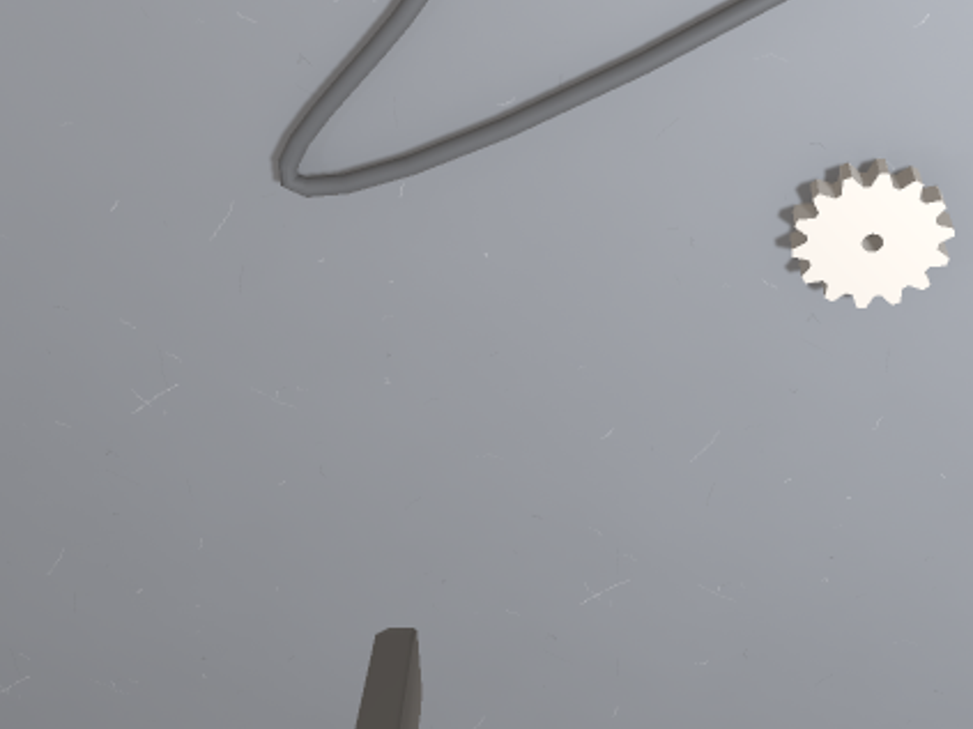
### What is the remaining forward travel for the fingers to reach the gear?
9.7 inches

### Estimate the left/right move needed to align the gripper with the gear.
right: 2.3 inches

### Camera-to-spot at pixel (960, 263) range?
16.0 inches

